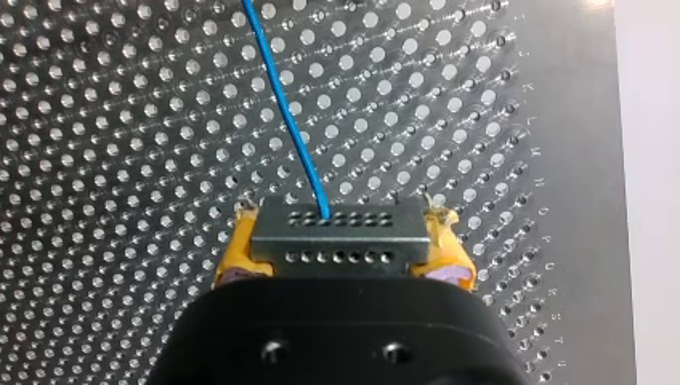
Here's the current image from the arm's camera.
When you look at this picture and think about how far things are from the camera, which would you say is nearer, point x=32, y=345 or point x=300, y=111? Use a full sentence.
Looking at point x=32, y=345 and point x=300, y=111, the camera sits closer to point x=300, y=111.
For point x=74, y=101 and point x=372, y=40, which is farther from the camera? Use a full sentence.
From the camera's viewpoint, the farther of point x=74, y=101 and point x=372, y=40 is point x=74, y=101.
Based on this photo, what's the distance between the silver table at x=121, y=161 and point x=178, y=226? In cm, please. Use a full sentence.
Measured in 3D, the distance from the silver table at x=121, y=161 to point x=178, y=226 is 6.3 centimetres.
Looking at this photo, what's the depth of the silver table at x=121, y=161? In cm, please. Use a full sentence.
From the lens, the silver table at x=121, y=161 is about 35.2 centimetres away.
How far into the scene is point x=178, y=226, counting from the camera? In cm, please. Use a full sentence.
From where the picture was taken, point x=178, y=226 is about 36.4 centimetres away.
